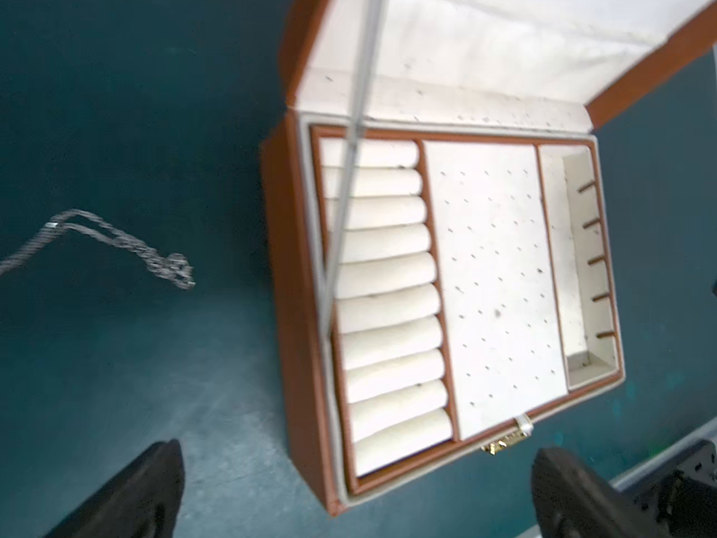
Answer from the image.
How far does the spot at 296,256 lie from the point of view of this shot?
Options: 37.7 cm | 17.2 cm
17.2 cm
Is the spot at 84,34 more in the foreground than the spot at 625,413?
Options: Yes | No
Yes
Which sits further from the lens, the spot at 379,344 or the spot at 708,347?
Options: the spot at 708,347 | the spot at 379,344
the spot at 708,347
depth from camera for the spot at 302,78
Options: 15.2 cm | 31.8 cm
15.2 cm
